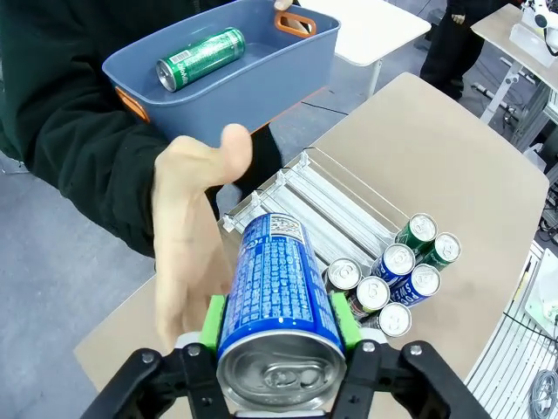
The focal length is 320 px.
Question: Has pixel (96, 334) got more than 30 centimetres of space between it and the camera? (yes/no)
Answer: yes

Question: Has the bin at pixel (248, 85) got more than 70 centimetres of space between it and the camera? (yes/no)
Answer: no

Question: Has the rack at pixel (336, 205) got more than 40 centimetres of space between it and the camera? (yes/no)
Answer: yes

